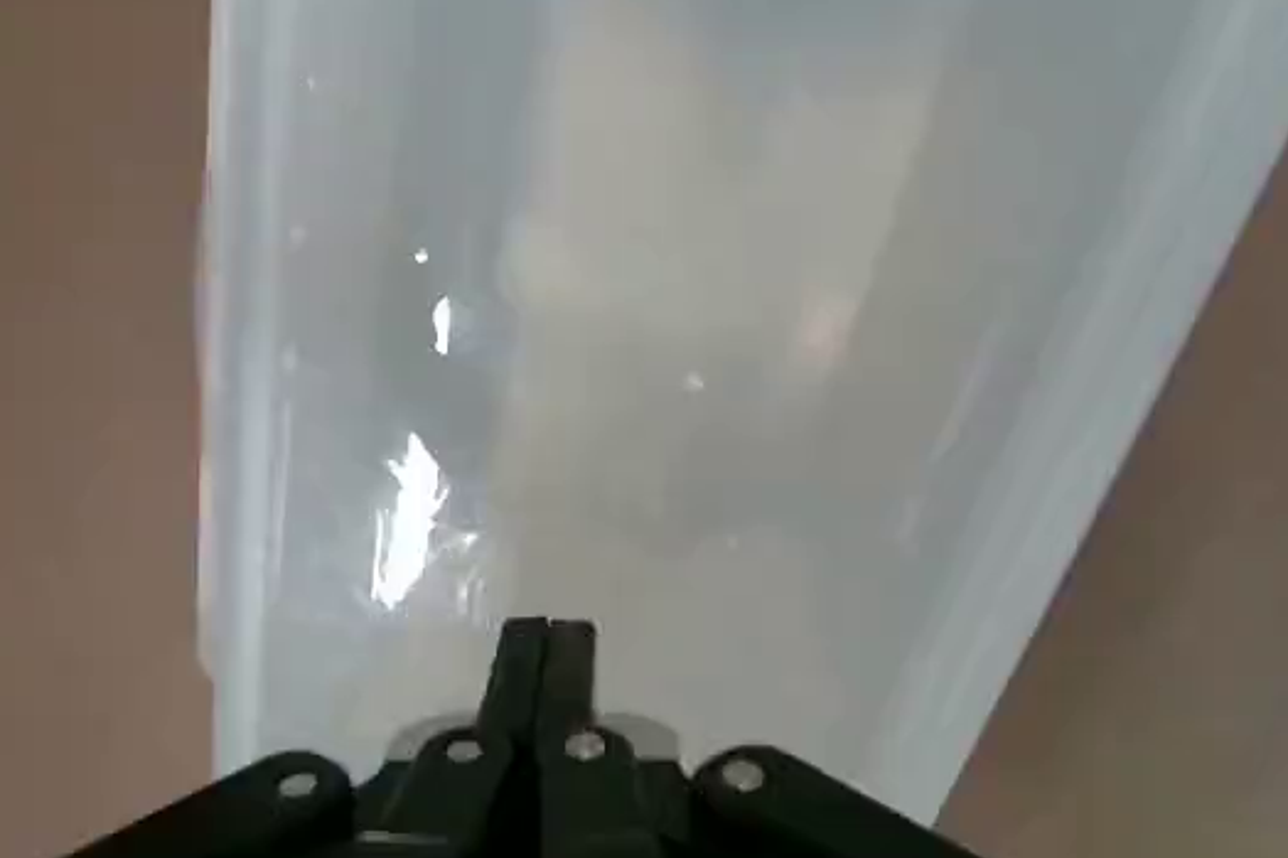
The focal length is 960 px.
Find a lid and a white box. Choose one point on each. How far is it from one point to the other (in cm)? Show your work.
Lid: at (679, 102), depth ≈ 24.0 cm
White box: at (728, 298), depth ≈ 26.1 cm
Gap in the image plane ≈ 5.1 cm
Depth gap = 26.1 - 24.0 = 2.1 cm
Total distance = sqrt(gap in the image plane^2 + depth gap^2) = sqrt(5.1^2 + 2.1^2) = 5.5 cm
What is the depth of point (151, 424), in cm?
30.6
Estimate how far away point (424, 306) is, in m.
0.27
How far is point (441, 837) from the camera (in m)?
0.09
